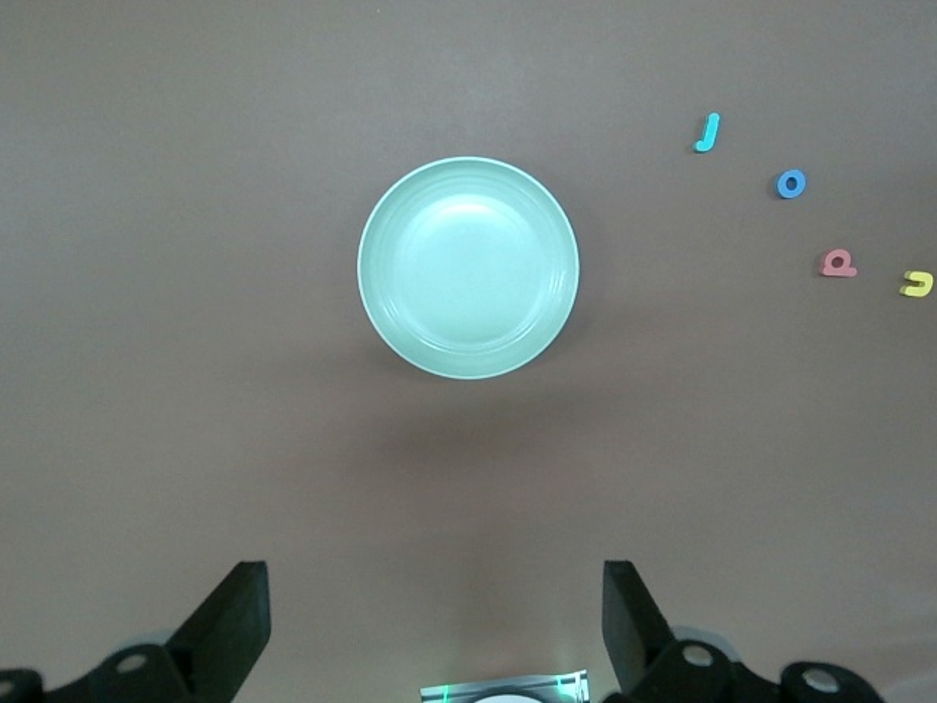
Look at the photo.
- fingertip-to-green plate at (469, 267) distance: 15 in
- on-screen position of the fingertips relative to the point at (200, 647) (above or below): above
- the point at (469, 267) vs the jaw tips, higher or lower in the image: higher
